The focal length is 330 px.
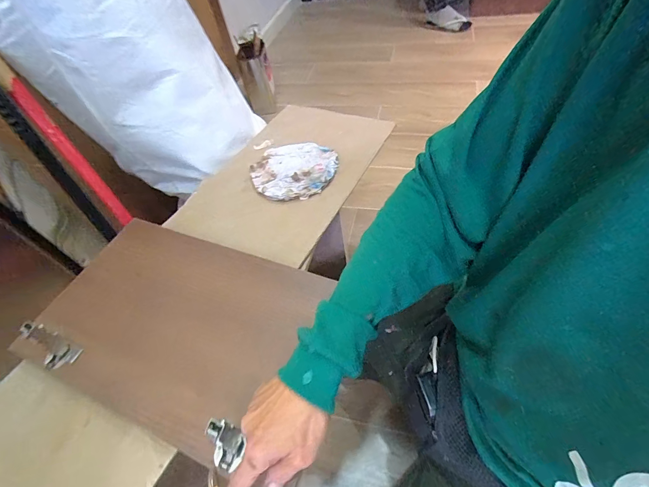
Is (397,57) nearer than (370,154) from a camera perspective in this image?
No

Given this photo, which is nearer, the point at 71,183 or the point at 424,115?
the point at 71,183

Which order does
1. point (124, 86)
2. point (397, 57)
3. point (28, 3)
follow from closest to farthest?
point (28, 3) < point (124, 86) < point (397, 57)

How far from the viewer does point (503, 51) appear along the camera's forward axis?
71.27 inches

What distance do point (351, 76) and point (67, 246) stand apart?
1.352m

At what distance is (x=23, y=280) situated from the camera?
0.844 m

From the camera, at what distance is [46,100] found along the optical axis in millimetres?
661

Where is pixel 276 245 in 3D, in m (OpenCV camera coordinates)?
(-0.081, 0.003, 0.556)

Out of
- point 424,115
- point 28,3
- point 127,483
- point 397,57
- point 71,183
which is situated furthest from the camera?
point 397,57

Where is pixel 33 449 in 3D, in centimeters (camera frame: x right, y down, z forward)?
(-36.2, 25.7, 40.6)

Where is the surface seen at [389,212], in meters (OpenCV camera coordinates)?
(0.070, -0.033, 0.352)

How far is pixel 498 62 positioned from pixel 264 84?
1.281 meters

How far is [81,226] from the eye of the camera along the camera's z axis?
88.9cm

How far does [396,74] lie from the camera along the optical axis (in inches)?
63.78

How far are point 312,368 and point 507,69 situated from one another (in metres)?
0.314

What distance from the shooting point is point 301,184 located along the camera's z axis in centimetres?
64.2

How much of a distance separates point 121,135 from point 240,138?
10.23 inches

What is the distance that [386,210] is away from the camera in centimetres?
35.5

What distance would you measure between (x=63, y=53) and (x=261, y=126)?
433mm

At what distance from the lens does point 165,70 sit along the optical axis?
65.0cm

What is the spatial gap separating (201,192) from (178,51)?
0.300m

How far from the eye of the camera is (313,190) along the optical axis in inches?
25.01

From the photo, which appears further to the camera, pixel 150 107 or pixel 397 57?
pixel 397 57
